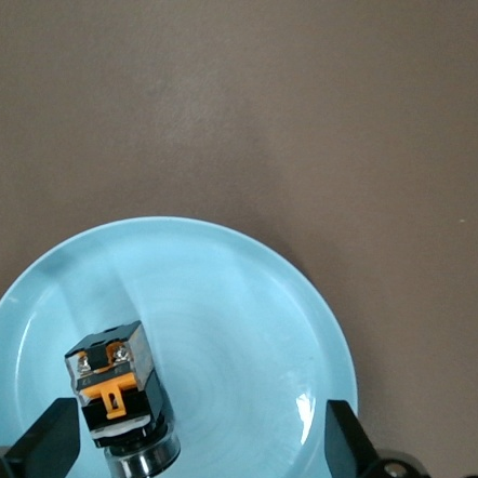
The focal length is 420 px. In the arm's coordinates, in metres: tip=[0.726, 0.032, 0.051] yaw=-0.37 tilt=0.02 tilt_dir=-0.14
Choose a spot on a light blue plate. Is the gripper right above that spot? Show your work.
Light blue plate: at (250, 346)
Going straight down, the gripper lands at: (206, 375)
Offset right in the picture ≈ 0.023 m
Offset up in the picture ≈ 0.015 m
Picture right, in the arm's axes = (cos(yaw), sin(yaw)) = (cos(-0.37), sin(-0.37)) = (0.932, -0.362)
Picture up, in the arm's axes = (-sin(yaw), cos(yaw)) = (0.362, 0.932)
Move = offset right * picture right + offset up * picture up = 0.023 * (0.932, -0.362) + 0.015 * (0.362, 0.932) = (0.027, 0.006) m
Goal = tip + move = (0.726, 0.032) + (0.027, 0.006) = (0.753, 0.038) m
Distance to move = sqrt(0.027^2 + 0.006^2) = 0.028 m
Lined up (within 0.02 m)? 0.028 >= 0.02, so no
